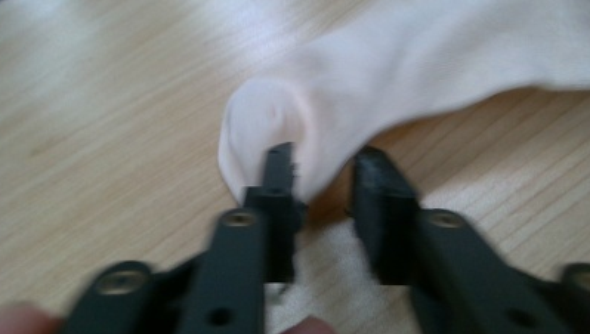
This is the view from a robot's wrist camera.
Operator: Camera-to-point at 497,21 range, in inches?
Robot: 4.7
Operator: Who is nearer to the camera, the point at 17,229 or the point at 444,181?
Robot: point at 444,181
Operator: How far off is the point at 161,249 from the point at 444,181, in inches?
Robot: 4.3
Operator: Is the point at 161,249 nearer the camera than the point at 45,55, or is it the reverse?
Robot: point at 161,249
Operator: Tell me the distance from the camera to the point at 238,108. Give it in inches.
Robot: 5.5
